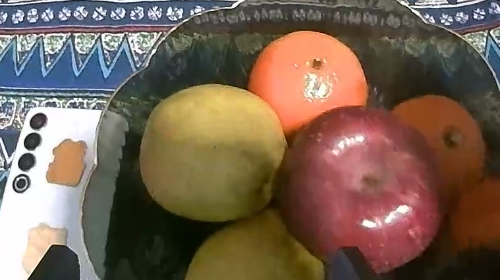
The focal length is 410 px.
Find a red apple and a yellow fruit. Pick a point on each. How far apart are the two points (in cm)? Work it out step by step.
Red apple: at (356, 175), depth ≈ 14.3 cm
Yellow fruit: at (213, 142), depth ≈ 17.1 cm
Gap in the image plane ≈ 5.4 cm
Depth gap = 17.1 - 14.3 = 2.8 cm
Distance = √(gap in the image plane² + depth gap²) = √(5.4² + 2.8²) = 6.1 cm
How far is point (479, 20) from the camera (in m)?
0.234
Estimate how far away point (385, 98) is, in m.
0.228
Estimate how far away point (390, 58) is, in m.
0.219
